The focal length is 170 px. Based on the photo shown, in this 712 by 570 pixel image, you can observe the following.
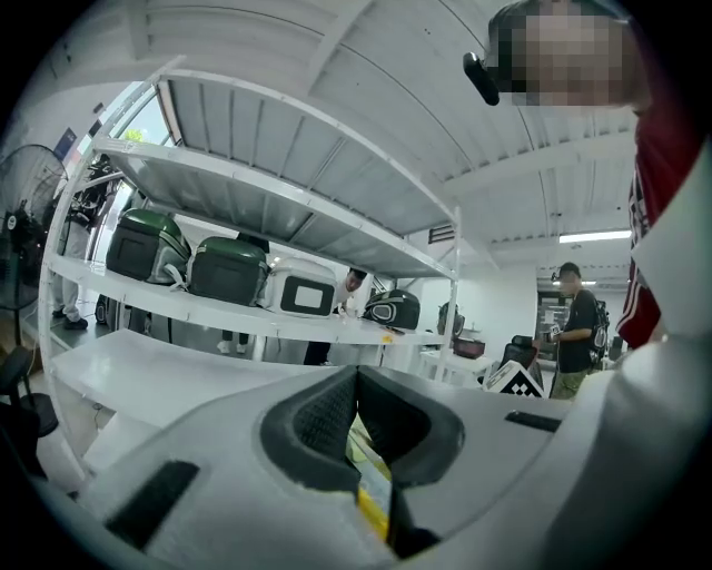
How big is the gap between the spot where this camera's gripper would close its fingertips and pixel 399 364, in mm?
1554

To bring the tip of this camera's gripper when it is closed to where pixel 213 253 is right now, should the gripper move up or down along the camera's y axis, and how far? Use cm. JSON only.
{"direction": "up", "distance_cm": 16.9}

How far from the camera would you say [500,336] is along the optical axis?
3.301 meters

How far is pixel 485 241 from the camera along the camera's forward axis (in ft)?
9.574

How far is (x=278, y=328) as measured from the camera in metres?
0.466

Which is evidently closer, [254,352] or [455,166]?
[455,166]

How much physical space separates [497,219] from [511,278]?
2.110 m

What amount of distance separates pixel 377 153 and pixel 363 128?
3.596ft

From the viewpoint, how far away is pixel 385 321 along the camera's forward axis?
1.094 metres

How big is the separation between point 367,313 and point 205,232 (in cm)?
353.1

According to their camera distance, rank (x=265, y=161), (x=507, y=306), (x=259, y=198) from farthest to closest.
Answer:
(x=507, y=306) > (x=265, y=161) > (x=259, y=198)

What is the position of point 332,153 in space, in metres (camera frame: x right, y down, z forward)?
(-0.127, -0.695, 0.755)

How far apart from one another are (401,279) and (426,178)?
1357mm

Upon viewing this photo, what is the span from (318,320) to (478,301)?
4.743m

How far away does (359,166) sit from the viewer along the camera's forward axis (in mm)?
822

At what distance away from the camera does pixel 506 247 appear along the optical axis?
2704 millimetres

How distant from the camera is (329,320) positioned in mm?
792

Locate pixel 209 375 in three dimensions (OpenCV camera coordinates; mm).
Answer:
(-690, 434, 582)

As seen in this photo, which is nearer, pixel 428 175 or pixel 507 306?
pixel 428 175

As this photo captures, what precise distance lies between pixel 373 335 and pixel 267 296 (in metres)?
0.453

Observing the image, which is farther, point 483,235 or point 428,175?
point 483,235

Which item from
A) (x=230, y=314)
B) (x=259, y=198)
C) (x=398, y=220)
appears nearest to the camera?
(x=230, y=314)

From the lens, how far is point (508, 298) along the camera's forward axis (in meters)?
3.322

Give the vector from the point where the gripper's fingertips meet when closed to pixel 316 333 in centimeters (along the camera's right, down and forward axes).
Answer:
(-13.8, 11.0, 42.2)

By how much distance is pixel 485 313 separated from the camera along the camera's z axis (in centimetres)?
372.7

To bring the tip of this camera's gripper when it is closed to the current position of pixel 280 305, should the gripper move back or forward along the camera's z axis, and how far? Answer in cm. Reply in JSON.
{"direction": "forward", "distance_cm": 52.1}

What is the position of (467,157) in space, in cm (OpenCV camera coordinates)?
(126.0, -142.7, 141.8)
